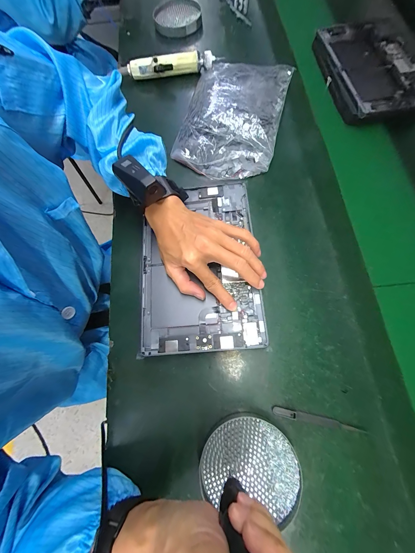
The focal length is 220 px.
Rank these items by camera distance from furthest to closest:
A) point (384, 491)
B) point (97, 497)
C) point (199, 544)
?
point (384, 491) → point (97, 497) → point (199, 544)

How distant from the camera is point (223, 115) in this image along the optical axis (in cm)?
40.1

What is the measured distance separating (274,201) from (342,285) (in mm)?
175

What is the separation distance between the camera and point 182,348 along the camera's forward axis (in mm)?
285

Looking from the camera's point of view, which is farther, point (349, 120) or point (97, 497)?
point (349, 120)

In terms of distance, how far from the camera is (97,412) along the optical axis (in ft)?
3.301

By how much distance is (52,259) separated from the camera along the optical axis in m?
0.263

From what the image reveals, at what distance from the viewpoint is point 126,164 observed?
27.0cm

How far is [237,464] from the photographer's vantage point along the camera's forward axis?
0.260 m

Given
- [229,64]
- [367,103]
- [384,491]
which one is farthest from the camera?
[229,64]

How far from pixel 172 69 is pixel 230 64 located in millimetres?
122

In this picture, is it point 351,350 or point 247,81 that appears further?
point 247,81

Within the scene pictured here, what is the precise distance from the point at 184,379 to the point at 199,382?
0.021 meters

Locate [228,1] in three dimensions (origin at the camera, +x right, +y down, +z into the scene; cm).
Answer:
(5.3, -69.8, 55.3)

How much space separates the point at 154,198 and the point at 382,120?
46.3 cm

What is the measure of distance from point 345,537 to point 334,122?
654mm

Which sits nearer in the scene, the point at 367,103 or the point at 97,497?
the point at 97,497

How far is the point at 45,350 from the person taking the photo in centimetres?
26.6

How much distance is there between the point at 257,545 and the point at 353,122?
1.991ft

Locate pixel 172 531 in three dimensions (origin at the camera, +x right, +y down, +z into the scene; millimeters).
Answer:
(-24, 180, 153)

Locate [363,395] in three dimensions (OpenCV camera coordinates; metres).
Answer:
(0.200, 0.153, 0.280)

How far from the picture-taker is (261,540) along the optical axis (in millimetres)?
144

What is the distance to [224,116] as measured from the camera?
40.3 cm
